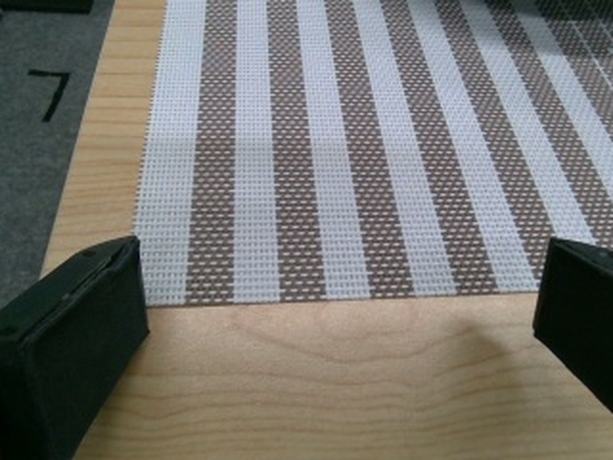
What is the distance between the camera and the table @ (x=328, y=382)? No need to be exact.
Looking through the camera, the table @ (x=328, y=382) is about 9 centimeters away.
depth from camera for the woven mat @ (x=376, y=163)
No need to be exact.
From where the picture was taken, the woven mat @ (x=376, y=163) is about 12 centimeters away.
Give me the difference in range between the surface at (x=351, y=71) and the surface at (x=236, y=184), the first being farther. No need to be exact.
From the viewpoint, the surface at (x=351, y=71) is farther than the surface at (x=236, y=184) by approximately 3 centimeters.
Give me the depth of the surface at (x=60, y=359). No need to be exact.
The z-distance from the camera to the surface at (x=60, y=359) is 6 centimeters.
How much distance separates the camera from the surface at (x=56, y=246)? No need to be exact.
The surface at (x=56, y=246) appears at a camera distance of 10 centimeters.
